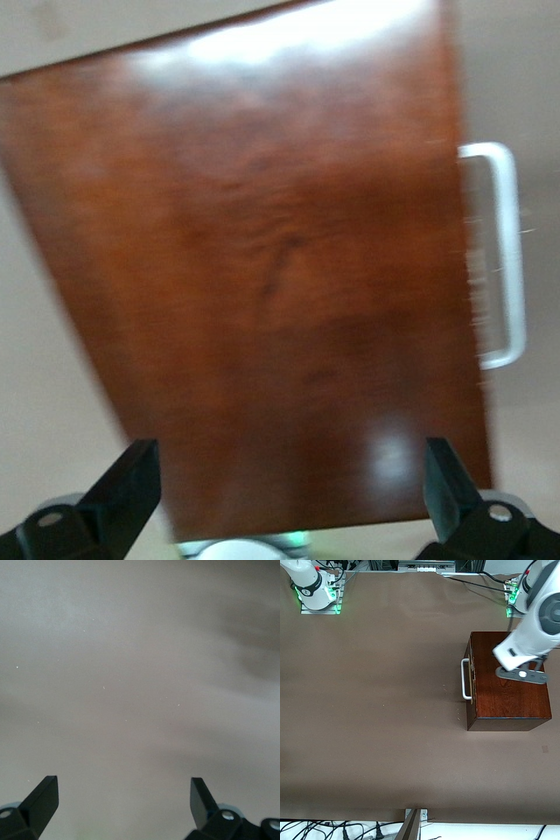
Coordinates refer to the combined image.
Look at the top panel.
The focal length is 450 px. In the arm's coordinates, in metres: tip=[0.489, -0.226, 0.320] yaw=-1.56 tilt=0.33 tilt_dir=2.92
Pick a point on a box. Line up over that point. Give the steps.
Box: at (258, 293)
Spot straight below the gripper: (318, 310)
Offset right in the image ≈ -0.035 m
Offset up in the image ≈ 0.010 m
Image right, in the arm's axes = (cos(yaw), sin(yaw)) = (cos(-1.56), sin(-1.56)) = (0.011, -1.000)
Image up, in the arm's axes = (-sin(yaw), cos(yaw)) = (1.000, 0.011)
Move = offset right · image right + offset up · image up = -0.035 · (0.011, -1.000) + 0.010 · (1.000, 0.011) = (0.010, 0.035) m
Target = tip + move = (0.489, -0.226) + (0.010, 0.035) = (0.499, -0.191) m
Distance to move = √(0.010² + 0.035²) = 0.036 m
Already lined up (within 0.02 m)? 0.036 ≥ 0.02, so no
